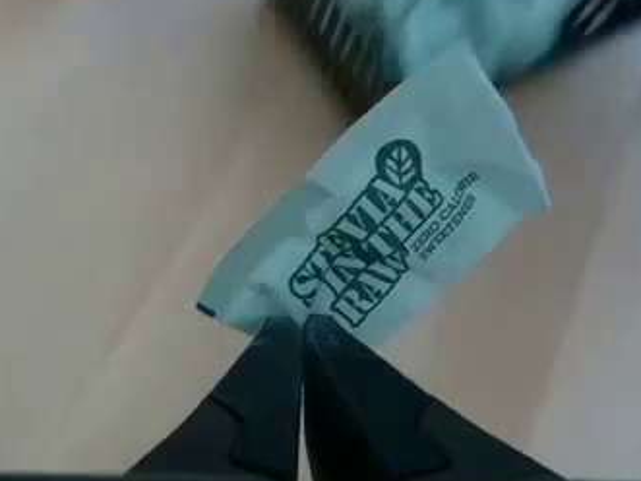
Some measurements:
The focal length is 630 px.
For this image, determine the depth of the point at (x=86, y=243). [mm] about 205mm
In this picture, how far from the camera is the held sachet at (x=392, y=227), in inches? about 4.4in
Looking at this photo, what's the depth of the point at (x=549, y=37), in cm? about 25.2cm
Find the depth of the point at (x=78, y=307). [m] about 0.197m
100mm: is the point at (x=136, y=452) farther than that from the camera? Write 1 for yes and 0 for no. 1
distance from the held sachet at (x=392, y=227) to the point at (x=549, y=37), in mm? about 174mm
